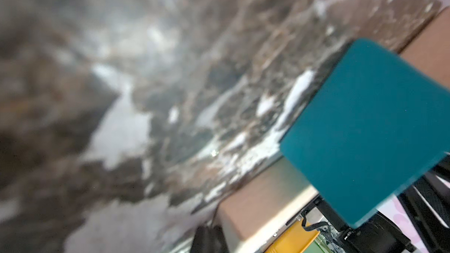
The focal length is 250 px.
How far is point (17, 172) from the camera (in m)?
0.026
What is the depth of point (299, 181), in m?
0.094
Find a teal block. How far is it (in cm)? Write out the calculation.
Location: (385, 145)
Edges: (326, 199), (421, 74)
Size in the image = √((421 - 326)² + (199 - 74)²) = 157 px
True size ≈ 3.9 cm
Depth = focal length × true size / size in the image = 250 × 3.9 / 157 = 6.2 cm
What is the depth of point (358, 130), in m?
0.066
